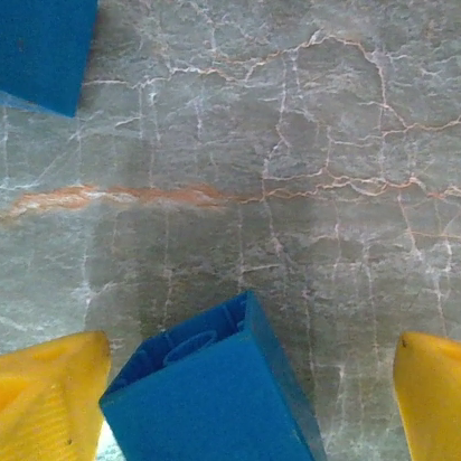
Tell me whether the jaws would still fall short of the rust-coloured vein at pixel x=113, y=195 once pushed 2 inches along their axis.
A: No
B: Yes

A: No

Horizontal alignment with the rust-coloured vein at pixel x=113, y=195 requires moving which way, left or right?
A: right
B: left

B: left

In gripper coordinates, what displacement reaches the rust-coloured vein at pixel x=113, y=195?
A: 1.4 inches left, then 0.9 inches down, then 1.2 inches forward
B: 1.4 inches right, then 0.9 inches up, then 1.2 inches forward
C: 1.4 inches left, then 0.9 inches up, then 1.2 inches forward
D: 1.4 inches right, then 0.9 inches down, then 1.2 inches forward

C: 1.4 inches left, then 0.9 inches up, then 1.2 inches forward

